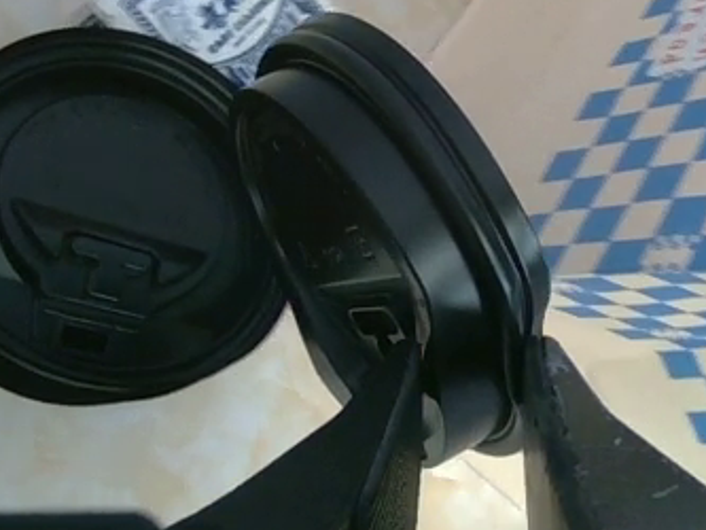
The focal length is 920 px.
farther one between the point at [490, 268] and the point at [704, 399]: The point at [704, 399].
the point at [117, 365] depth (from camera): 23.1 cm.
more distant: the point at [43, 51] or the point at [488, 43]: The point at [488, 43].
larger camera distance the point at [18, 302] or the point at [656, 3]: The point at [656, 3].
3D dist the point at [656, 3] to the point at [117, 365]: 17.9 cm.
the point at [490, 268] / the point at [704, 399] distance: 15.3 cm.
